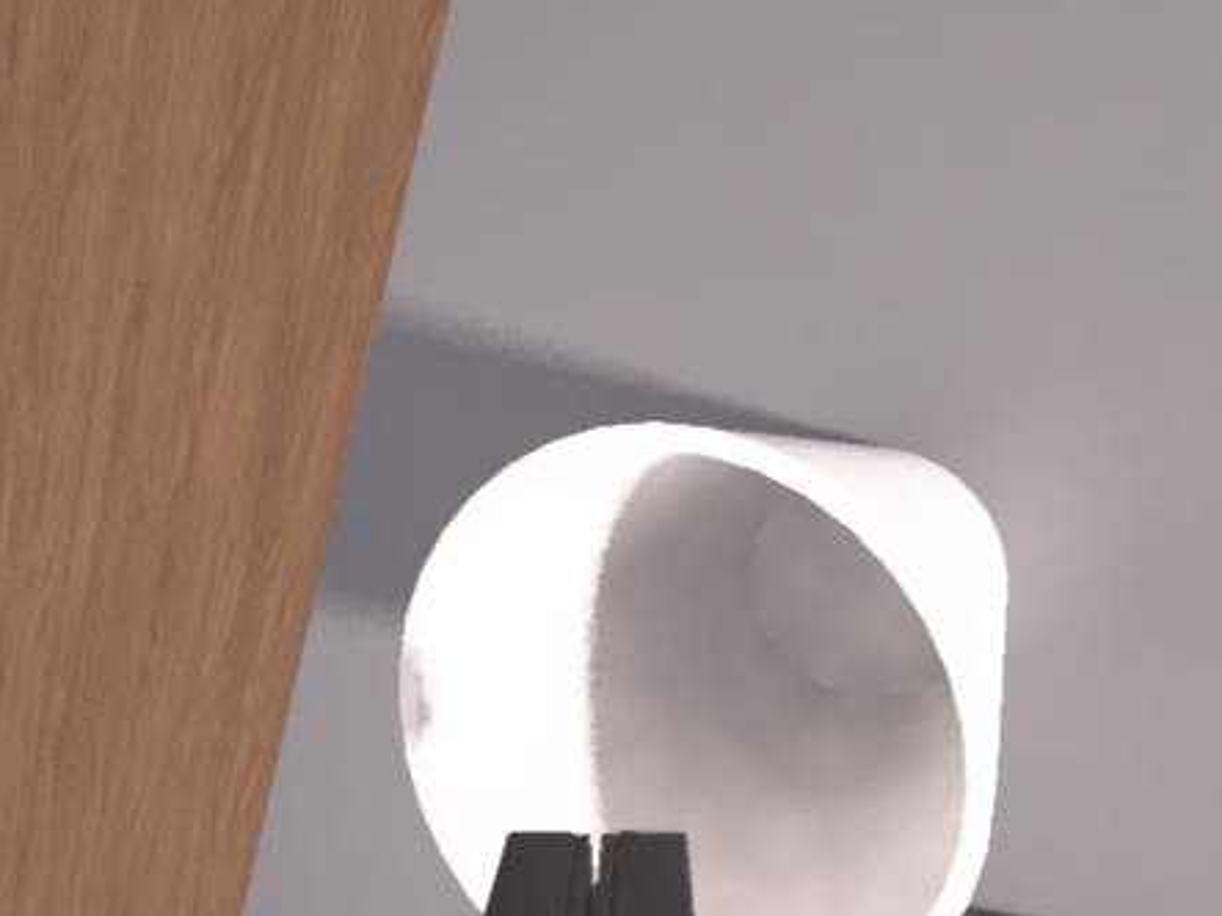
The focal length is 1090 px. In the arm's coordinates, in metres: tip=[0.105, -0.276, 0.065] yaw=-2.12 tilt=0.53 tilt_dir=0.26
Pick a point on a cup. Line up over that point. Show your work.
Cup: at (726, 696)
Spot straight below the gripper: (889, 600)
Error right in the picture ≈ -0.027 m
Error up in the picture ≈ -0.017 m
Picture right, in the arm's axes = (cos(yaw), sin(yaw)) = (cos(-2.12), sin(-2.12)) = (-0.522, -0.853)
Picture up, in the arm's axes = (-sin(yaw), cos(yaw)) = (0.853, -0.522)
Move = error right × picture right + error up × picture up = -0.027 × (-0.522, -0.853) + (-0.017) × (0.853, -0.522) = (0.000, 0.032) m
New position = tip + move = (0.105, -0.276) + (0.000, 0.032) = (0.105, -0.244) m
Length of the move = √(0.000² + 0.032²) = 0.032 m
Lined up before the move (within 0.02 m)? 0.032 ≥ 0.02, so no
